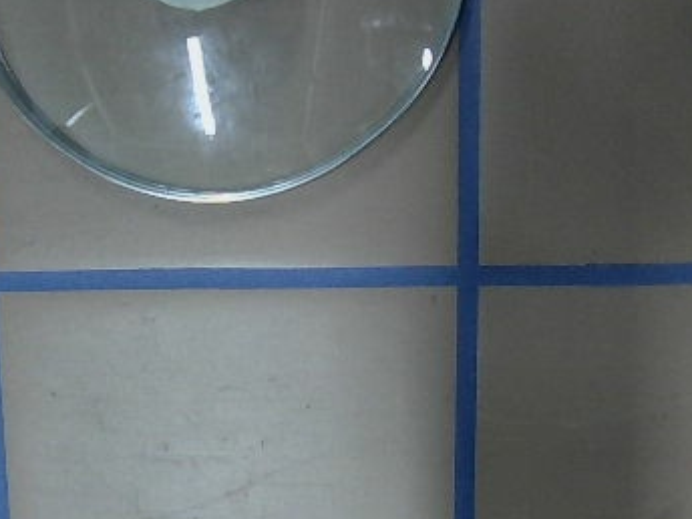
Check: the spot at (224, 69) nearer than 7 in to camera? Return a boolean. false
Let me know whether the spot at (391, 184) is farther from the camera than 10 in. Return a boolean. true
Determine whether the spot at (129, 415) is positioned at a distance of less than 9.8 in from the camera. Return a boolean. false
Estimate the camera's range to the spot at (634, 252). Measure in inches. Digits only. 17.5
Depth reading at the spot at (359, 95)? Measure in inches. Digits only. 17.5
